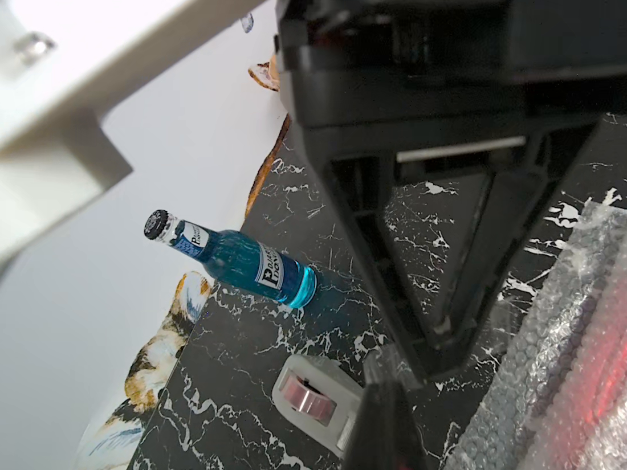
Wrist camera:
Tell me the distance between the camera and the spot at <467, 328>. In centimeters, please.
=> About 10.4 cm.
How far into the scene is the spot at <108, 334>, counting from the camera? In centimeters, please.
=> About 63.2 cm.
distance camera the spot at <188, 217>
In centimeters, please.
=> About 67.1 cm.
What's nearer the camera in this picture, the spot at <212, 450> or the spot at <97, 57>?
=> The spot at <97, 57>.
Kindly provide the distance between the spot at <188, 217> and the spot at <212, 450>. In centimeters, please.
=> About 31.6 cm.
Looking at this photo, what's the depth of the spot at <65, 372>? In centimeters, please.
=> About 60.9 cm.
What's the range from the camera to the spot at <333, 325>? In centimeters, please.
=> About 48.3 cm.
